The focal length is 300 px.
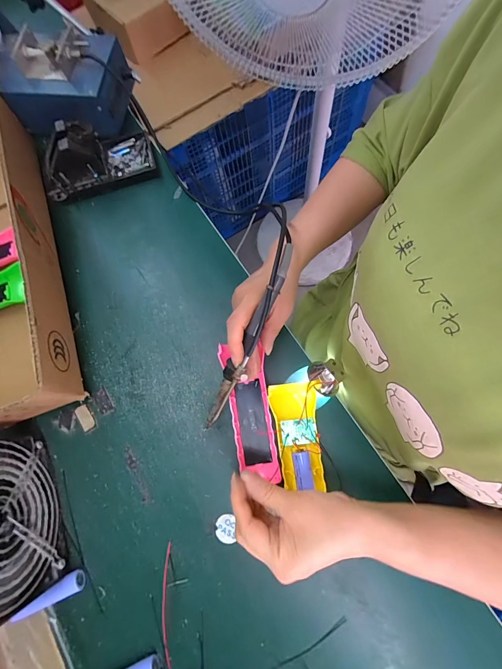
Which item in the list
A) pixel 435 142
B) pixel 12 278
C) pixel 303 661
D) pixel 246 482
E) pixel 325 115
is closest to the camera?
pixel 435 142

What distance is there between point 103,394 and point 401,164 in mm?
414

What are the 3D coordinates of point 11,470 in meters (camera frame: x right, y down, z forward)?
(-0.230, 0.131, 0.286)

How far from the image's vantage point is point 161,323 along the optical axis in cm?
38.0

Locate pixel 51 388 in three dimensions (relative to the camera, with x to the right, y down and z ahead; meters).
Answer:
(-0.197, 0.054, 0.293)

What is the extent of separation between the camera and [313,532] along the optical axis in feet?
0.752

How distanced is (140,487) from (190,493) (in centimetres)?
5.7

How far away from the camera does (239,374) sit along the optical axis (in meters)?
0.288

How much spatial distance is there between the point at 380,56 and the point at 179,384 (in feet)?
1.796

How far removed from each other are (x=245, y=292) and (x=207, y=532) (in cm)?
25.7

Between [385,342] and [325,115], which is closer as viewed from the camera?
[385,342]

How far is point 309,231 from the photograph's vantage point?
331 mm

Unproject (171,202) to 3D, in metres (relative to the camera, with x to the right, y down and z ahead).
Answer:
(-0.114, -0.189, 0.426)

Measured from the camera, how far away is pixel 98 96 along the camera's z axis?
39.8cm

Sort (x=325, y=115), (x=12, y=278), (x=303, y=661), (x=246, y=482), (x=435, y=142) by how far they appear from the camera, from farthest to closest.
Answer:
(x=325, y=115) → (x=12, y=278) → (x=303, y=661) → (x=246, y=482) → (x=435, y=142)

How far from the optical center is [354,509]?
0.241 m

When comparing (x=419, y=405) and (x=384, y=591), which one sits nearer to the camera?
(x=419, y=405)

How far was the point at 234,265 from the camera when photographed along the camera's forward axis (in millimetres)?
398

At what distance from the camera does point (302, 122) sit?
3.059 ft

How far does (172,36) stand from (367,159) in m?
0.738

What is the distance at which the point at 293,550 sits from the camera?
22.2cm

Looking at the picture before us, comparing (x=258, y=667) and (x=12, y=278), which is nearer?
(x=258, y=667)

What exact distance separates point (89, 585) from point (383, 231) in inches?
17.30
